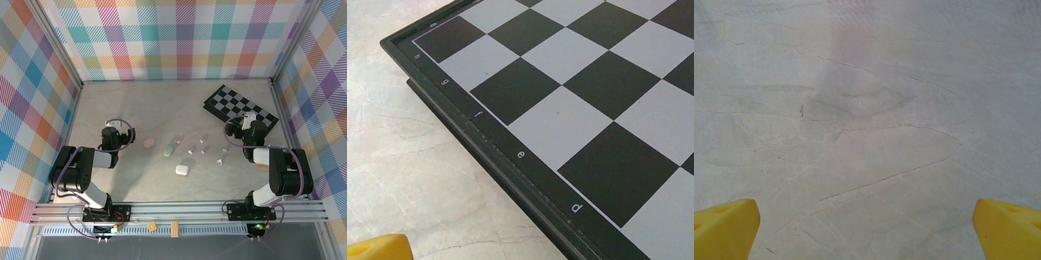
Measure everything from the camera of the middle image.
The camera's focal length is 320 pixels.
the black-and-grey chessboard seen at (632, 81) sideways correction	Right 3.7cm
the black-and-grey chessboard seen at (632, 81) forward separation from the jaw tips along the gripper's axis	10.5cm
